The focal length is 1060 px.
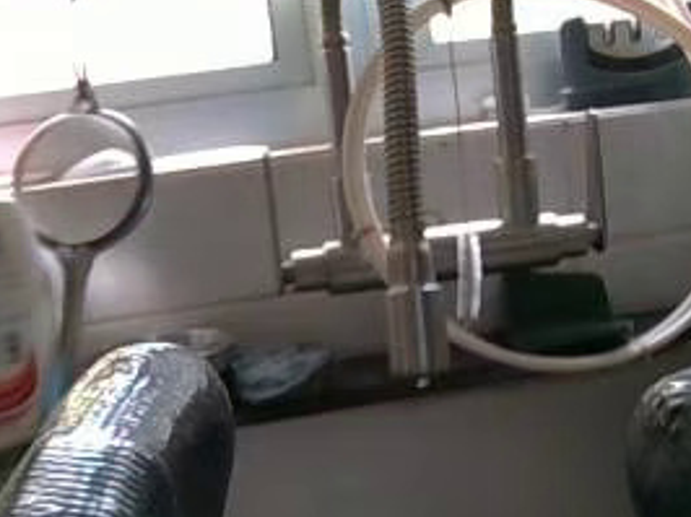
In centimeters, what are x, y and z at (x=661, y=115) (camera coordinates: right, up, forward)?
(18.9, 8.5, 62.3)

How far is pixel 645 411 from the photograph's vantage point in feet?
0.324

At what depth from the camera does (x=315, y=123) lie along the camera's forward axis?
27.55 inches

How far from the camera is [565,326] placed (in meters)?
0.594

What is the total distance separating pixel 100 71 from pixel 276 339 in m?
0.217

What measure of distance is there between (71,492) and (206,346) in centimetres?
52.0

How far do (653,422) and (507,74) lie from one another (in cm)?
50.0

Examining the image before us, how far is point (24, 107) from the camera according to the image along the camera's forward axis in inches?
23.93

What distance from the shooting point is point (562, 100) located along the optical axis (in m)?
0.690

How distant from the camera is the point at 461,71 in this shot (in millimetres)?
616

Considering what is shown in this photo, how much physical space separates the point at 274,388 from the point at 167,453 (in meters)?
0.485

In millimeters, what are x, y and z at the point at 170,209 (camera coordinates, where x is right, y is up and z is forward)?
(-99, 27, 598)

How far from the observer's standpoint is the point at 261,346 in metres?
0.597

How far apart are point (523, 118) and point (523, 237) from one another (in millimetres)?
66

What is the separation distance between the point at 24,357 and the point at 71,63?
0.602 feet

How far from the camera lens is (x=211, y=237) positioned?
1.973 feet

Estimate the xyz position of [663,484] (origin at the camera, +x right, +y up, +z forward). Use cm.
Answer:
(2.9, -2.1, 9.4)

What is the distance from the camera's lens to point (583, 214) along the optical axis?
0.604m
